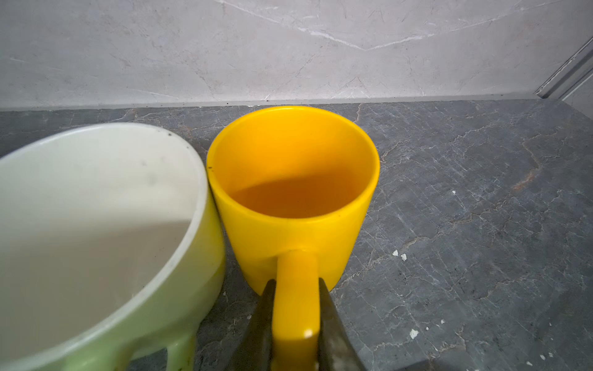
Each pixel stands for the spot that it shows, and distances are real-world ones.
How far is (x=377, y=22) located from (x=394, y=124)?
12.7 centimetres

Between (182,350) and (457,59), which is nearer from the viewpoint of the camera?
(182,350)

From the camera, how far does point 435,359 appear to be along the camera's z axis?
5.56 inches

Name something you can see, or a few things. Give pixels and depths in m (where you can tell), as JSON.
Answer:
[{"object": "green mug", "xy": [96, 225], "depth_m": 0.108}, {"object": "yellow mug", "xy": [293, 179]}]

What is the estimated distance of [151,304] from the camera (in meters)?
0.06

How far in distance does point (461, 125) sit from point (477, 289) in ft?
0.76

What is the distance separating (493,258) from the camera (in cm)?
18.9

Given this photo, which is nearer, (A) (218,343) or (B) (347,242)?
(B) (347,242)

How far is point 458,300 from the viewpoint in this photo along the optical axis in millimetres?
165

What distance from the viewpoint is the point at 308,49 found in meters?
0.28

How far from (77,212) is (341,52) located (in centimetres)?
31.0

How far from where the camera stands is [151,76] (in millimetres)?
264

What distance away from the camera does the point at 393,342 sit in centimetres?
14.4

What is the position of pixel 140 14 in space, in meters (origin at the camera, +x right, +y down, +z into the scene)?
(-0.166, -0.160, 0.220)

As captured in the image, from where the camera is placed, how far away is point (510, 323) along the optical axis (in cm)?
15.9

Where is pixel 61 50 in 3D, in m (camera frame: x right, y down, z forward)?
(-0.260, -0.129, 0.229)

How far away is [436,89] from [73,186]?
47.7 centimetres

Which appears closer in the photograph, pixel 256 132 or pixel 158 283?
pixel 158 283
